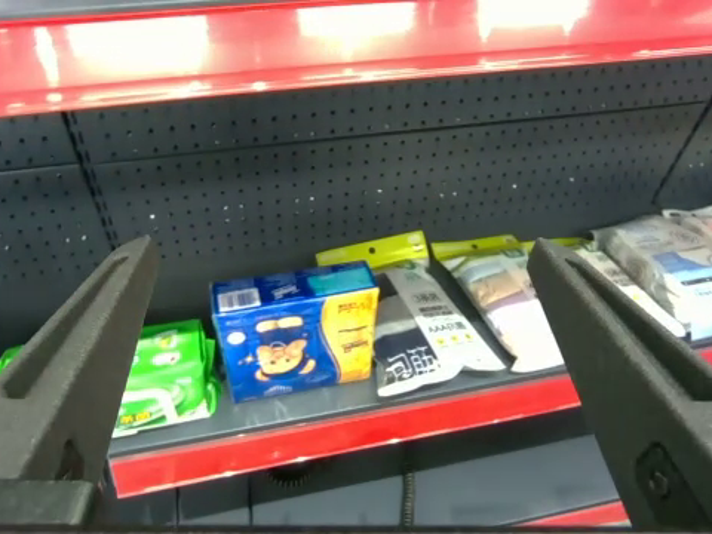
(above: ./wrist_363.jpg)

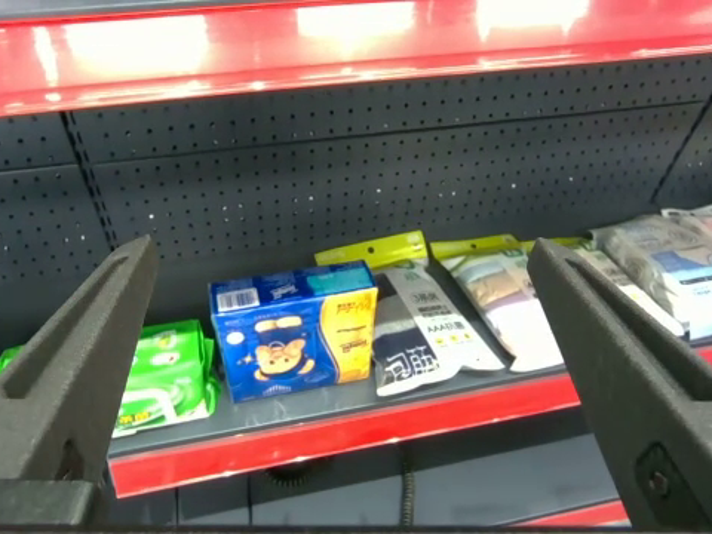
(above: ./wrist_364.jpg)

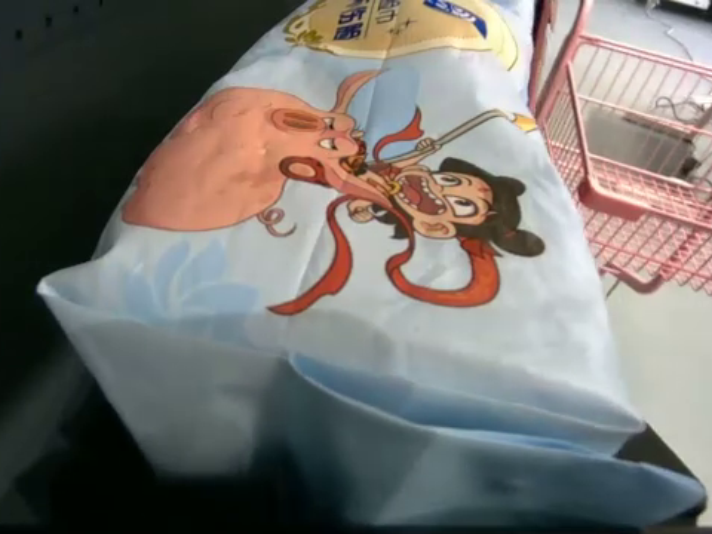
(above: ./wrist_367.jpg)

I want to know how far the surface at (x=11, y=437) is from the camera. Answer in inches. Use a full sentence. The camera is separated from the surface at (x=11, y=437) by 5.8 inches.
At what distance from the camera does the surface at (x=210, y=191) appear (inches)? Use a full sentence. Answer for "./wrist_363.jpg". The surface at (x=210, y=191) sits 23.3 inches from the camera.
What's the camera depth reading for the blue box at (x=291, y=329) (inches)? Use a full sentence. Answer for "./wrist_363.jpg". The distance between the lens and the blue box at (x=291, y=329) is 18.6 inches.
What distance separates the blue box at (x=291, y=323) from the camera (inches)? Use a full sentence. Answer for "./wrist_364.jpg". The distance from the camera to the blue box at (x=291, y=323) is 18.4 inches.
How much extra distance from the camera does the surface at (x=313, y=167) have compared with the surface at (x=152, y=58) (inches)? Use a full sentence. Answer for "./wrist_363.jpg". Measured from the camera, the surface at (x=313, y=167) sits behind the surface at (x=152, y=58) by 15.2 inches.
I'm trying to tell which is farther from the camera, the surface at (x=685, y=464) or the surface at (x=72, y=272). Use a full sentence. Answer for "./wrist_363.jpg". Of the surface at (x=685, y=464) and the surface at (x=72, y=272), the one sitting further away is the surface at (x=72, y=272).
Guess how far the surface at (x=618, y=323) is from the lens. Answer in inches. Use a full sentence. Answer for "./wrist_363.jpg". The surface at (x=618, y=323) sits 4.1 inches from the camera.
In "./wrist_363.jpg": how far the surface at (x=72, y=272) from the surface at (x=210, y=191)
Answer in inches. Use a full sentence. Taking depth into account, the surface at (x=72, y=272) and the surface at (x=210, y=191) are 8.7 inches apart.
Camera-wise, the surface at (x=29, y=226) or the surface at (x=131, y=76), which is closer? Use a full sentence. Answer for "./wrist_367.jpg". From the camera's viewpoint, the closer of the surface at (x=29, y=226) and the surface at (x=131, y=76) is the surface at (x=29, y=226).
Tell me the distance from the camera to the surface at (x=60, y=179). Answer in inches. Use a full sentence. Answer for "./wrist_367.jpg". The camera's distance to the surface at (x=60, y=179) comes out to 8.9 inches.
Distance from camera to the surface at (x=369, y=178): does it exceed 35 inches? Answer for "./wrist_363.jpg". No
